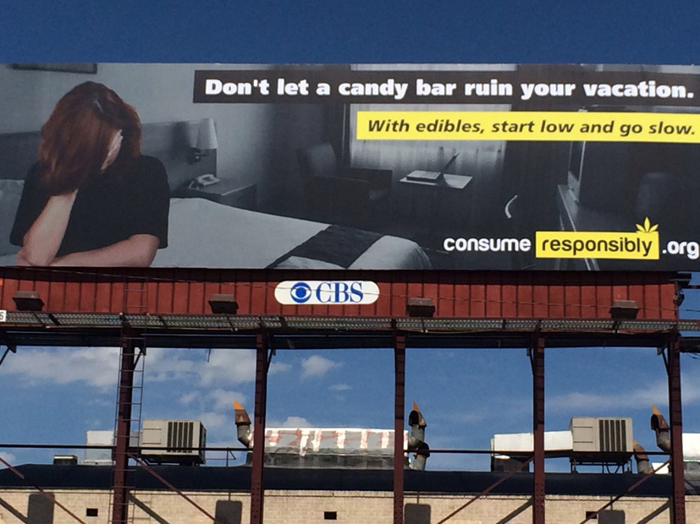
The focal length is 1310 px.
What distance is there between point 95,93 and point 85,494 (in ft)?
47.5

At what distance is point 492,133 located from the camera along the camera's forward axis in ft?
153

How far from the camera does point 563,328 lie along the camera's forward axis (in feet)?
147

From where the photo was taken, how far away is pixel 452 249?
45.7 m

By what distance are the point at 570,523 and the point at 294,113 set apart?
57.0ft

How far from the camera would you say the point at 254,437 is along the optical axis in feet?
147

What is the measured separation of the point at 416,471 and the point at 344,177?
11.8 m

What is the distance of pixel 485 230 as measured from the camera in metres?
45.8

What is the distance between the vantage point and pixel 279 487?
47.6 metres

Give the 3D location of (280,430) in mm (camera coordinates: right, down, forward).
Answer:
(-2939, 7150, 55343)

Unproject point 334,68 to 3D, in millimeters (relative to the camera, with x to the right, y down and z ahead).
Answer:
(-553, -7020, 47437)

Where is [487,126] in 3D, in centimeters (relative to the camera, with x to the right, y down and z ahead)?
(490, -485, 4666)

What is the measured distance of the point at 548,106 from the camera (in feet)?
153

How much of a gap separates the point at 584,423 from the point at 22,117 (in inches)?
934

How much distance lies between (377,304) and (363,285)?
33.5 inches

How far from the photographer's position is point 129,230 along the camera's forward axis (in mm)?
46591

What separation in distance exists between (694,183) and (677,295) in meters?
4.04

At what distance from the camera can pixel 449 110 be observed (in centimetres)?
4688
